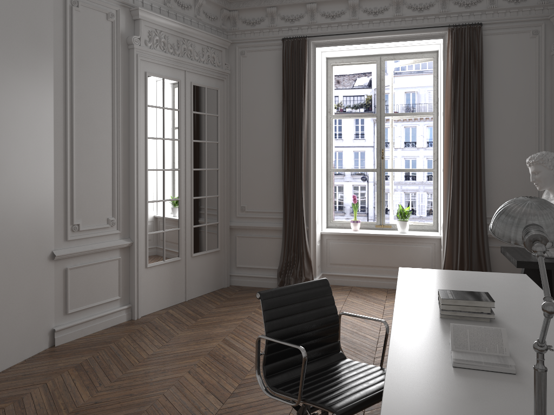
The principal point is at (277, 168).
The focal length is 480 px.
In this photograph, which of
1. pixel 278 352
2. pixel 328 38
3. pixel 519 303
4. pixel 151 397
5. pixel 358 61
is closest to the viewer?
pixel 278 352

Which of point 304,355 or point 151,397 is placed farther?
point 151,397

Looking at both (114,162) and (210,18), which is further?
(210,18)

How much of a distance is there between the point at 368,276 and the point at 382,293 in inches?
13.6

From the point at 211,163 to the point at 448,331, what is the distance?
4005mm

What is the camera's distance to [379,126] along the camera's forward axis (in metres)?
6.34

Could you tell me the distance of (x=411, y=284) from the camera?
126 inches

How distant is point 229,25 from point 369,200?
4.59 meters

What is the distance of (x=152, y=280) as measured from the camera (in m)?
5.03

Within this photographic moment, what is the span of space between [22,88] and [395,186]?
6882 millimetres

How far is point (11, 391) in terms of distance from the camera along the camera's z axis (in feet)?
10.7

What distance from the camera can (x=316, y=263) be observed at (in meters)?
5.91

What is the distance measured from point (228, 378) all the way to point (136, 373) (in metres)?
0.70

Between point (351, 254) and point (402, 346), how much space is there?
4077 millimetres

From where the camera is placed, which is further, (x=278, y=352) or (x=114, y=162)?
(x=114, y=162)

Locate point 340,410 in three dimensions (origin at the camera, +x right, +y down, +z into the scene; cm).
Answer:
(26, 98, 193)

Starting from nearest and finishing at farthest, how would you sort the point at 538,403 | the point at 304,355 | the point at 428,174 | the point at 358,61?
1. the point at 538,403
2. the point at 304,355
3. the point at 358,61
4. the point at 428,174

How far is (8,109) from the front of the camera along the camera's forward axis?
144 inches

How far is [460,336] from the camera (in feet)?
6.69

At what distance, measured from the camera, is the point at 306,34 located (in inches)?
232

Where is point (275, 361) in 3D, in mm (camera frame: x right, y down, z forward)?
(-9, 937, 2324)

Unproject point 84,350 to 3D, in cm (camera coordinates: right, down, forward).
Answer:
(-161, 152, 399)

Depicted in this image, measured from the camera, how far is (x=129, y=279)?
4.83m
